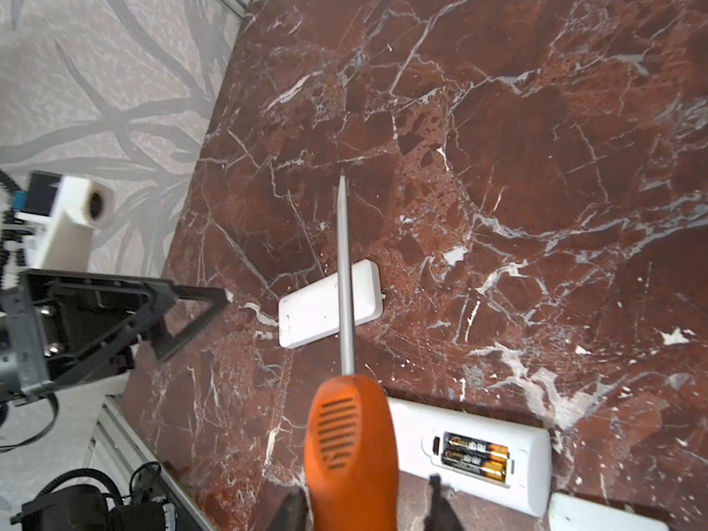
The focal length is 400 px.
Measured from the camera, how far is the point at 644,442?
8.94 inches

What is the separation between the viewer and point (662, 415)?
225mm

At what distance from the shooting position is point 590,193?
0.284 metres

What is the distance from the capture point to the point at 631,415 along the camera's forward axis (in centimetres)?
23.4

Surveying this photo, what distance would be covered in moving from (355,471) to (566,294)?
0.242 m

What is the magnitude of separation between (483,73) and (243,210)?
35.8cm

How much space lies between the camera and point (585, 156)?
292 millimetres

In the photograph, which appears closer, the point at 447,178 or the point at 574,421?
the point at 574,421

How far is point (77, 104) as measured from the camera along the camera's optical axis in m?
0.648

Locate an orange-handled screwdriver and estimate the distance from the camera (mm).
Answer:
[347, 450], 89 mm

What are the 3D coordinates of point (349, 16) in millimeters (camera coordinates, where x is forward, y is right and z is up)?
(531, -5, 300)

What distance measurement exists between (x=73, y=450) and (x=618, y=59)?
92.1cm

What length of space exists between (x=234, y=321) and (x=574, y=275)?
15.91 inches

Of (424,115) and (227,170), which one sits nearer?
(424,115)

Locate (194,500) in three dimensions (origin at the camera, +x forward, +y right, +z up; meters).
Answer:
(0.484, -0.196, -0.272)

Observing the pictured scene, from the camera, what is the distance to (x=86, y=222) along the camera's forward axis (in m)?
0.299

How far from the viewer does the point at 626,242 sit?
0.260m

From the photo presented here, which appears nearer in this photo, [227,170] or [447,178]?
[447,178]
